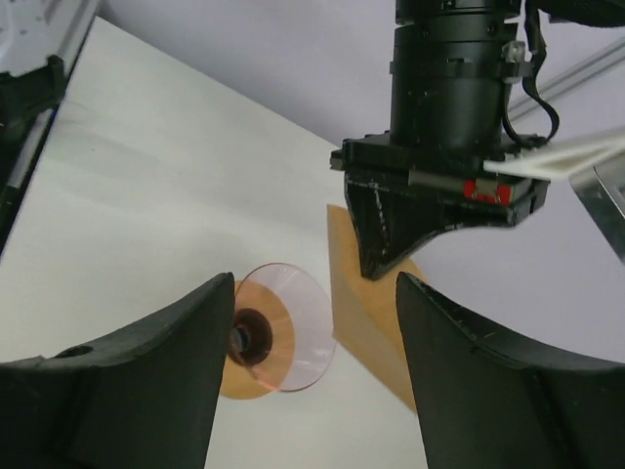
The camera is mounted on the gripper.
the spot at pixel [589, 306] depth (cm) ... 59
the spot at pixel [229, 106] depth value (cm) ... 69
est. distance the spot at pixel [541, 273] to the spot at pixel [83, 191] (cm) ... 73
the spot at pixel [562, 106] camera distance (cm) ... 72
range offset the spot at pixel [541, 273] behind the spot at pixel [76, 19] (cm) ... 10
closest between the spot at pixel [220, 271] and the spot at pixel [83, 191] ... spot at pixel [83, 191]
